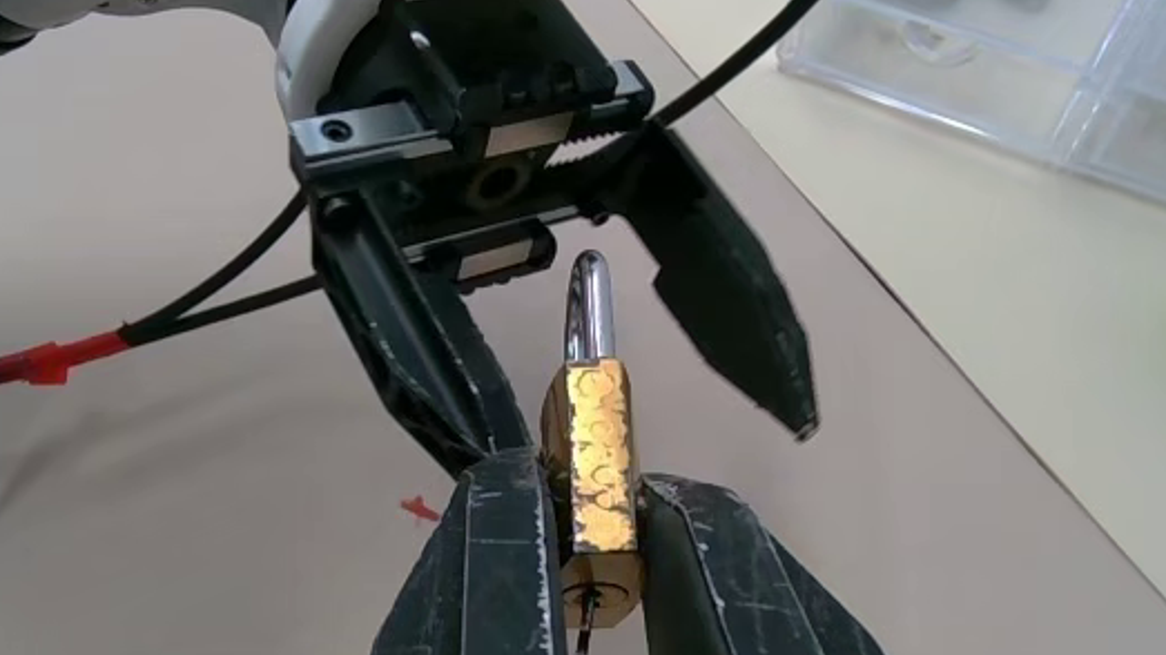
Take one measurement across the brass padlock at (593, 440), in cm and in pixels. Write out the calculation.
True size ~ 1.1 cm
Edges: (543, 445), (632, 437)
Size in the image = sqrt((632 - 543)**2 + (445 - 437)**2) = 89 px
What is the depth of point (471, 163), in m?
0.18
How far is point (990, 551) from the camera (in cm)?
27.9
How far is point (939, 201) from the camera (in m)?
0.39
